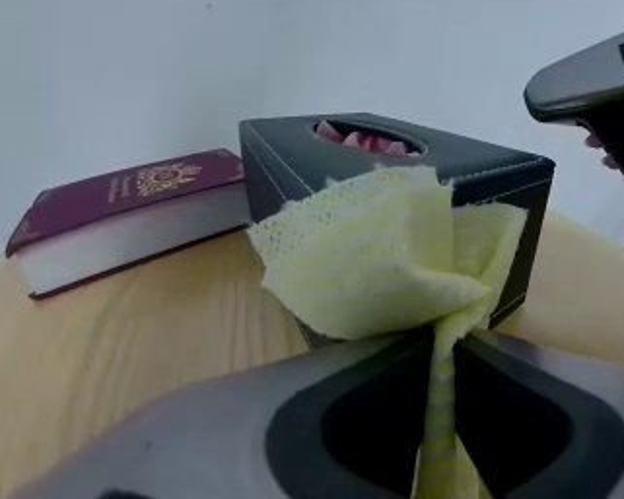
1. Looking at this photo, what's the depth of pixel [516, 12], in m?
0.352 metres
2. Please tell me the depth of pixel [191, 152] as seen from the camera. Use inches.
19.1 inches
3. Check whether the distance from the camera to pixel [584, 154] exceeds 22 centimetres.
yes
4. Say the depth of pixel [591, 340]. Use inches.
4.7 inches
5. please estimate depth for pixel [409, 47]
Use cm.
40.6 centimetres
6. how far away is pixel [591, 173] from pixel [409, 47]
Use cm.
65.6 centimetres
